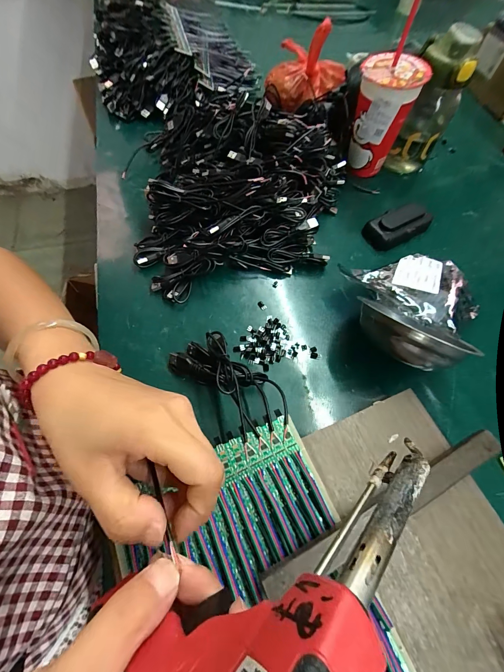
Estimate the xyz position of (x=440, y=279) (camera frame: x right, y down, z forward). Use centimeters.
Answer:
(23.0, -6.9, 34.8)

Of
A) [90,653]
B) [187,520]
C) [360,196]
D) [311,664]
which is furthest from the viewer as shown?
[360,196]

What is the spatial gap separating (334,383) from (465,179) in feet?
1.580

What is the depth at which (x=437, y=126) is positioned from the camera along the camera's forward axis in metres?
0.463

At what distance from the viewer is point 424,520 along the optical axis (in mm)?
238

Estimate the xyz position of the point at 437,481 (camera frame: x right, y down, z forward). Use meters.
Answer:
(0.155, 0.122, 0.239)

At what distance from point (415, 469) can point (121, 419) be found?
155 millimetres

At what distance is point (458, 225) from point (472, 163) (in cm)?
18.4

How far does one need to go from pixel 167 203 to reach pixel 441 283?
353 mm

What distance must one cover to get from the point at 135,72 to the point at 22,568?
690 millimetres

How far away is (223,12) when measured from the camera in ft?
2.620

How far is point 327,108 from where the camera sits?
1.745 feet

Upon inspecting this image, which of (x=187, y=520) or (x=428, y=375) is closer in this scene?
(x=187, y=520)

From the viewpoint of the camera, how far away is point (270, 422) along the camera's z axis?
263mm

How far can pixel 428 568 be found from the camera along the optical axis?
224 millimetres

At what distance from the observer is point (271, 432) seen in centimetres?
25.8

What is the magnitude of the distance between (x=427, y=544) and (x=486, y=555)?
4.9 cm

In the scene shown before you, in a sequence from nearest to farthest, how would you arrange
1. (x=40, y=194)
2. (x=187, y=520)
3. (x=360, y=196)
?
(x=187, y=520)
(x=360, y=196)
(x=40, y=194)

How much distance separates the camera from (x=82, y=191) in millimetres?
1412

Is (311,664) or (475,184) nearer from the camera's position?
(311,664)

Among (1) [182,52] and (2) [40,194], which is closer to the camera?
(1) [182,52]

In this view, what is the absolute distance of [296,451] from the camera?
0.833 feet

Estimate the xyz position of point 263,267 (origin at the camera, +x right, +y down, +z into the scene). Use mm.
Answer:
(15, -92, 385)
